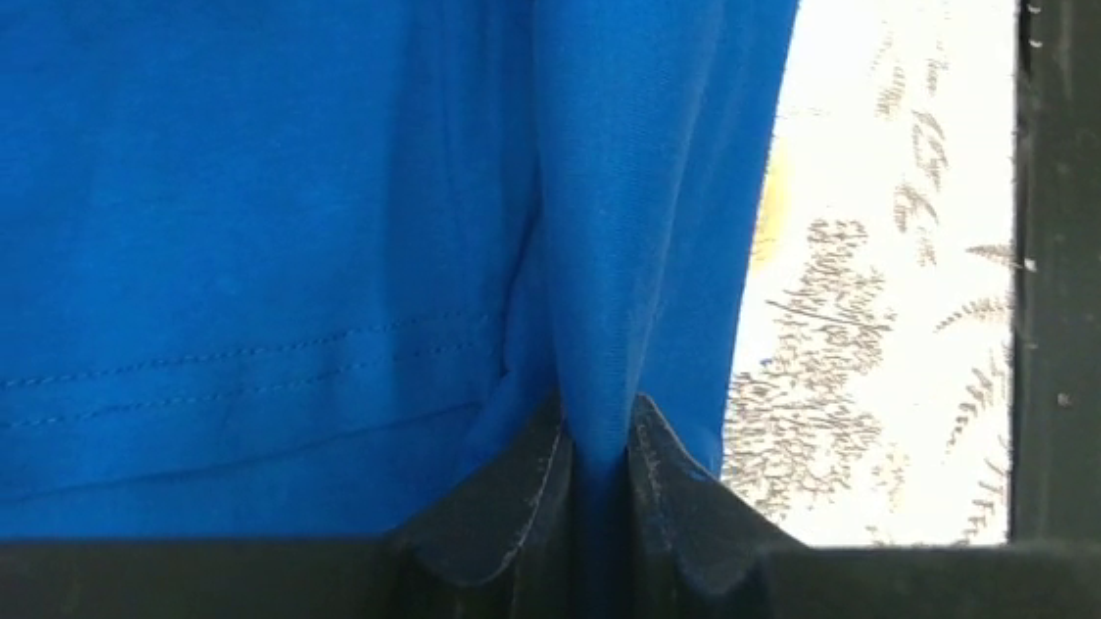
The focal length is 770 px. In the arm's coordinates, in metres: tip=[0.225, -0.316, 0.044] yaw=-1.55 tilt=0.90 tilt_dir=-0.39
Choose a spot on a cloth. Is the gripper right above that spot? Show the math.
Cloth: at (384, 132)
Spot straight below the gripper: (547, 388)
Gap right in the image ≈ -0.035 m
Gap up in the image ≈ 0.054 m
Image right, in the arm's axes = (cos(yaw), sin(yaw)) = (cos(-1.55), sin(-1.55)) = (0.021, -1.000)
Image up, in the arm's axes = (-sin(yaw), cos(yaw)) = (1.000, 0.021)
Move = gap right × image right + gap up × image up = -0.035 × (0.021, -1.000) + 0.054 × (1.000, 0.021) = (0.053, 0.036) m
Target = tip + move = (0.225, -0.316) + (0.053, 0.036) = (0.278, -0.280) m
Length of the move = √(0.053² + 0.036²) = 0.064 m
Lined up (within 0.02 m)? 0.064 ≥ 0.02, so no
